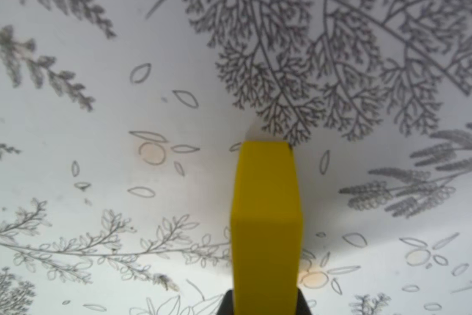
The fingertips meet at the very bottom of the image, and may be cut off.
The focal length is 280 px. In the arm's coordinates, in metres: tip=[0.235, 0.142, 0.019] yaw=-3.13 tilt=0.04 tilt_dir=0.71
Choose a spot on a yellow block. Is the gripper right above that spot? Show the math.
Yellow block: pixel (266, 221)
Going straight down, the gripper lands at: (261, 304)
Gap right in the picture ≈ 0.002 m
Gap up in the picture ≈ 0.046 m
Picture right, in the arm's axes = (cos(yaw), sin(yaw)) = (cos(-3.13), sin(-3.13)) = (-1.000, -0.012)
Picture up, in the arm's axes = (-sin(yaw), cos(yaw)) = (0.012, -1.000)
Move = gap right * picture right + gap up * picture up = 0.002 * (-1.000, -0.012) + 0.046 * (0.012, -1.000) = (-0.001, -0.046) m
Goal = tip + move = (0.235, 0.142) + (-0.001, -0.046) = (0.234, 0.096) m
Length of the move = sqrt((-0.001)^2 + (-0.046)^2) = 0.046 m
Lined up (within 0.02 m)? 0.046 >= 0.02, so no
